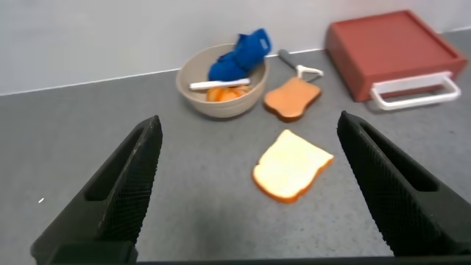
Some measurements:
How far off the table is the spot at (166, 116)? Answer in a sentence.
It's 0 mm up.
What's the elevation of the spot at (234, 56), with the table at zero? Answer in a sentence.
It's 102 mm up.
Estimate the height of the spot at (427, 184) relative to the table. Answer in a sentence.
It's 338 mm up.
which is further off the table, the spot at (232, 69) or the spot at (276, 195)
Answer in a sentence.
The spot at (232, 69) is higher.
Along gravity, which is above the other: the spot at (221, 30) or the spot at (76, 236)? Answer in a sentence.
The spot at (76, 236) is higher.
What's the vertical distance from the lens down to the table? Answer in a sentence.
It's 415 mm up.
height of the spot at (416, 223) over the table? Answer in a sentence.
It's 338 mm up.
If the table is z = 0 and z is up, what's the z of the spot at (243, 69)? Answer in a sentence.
It's 74 mm up.
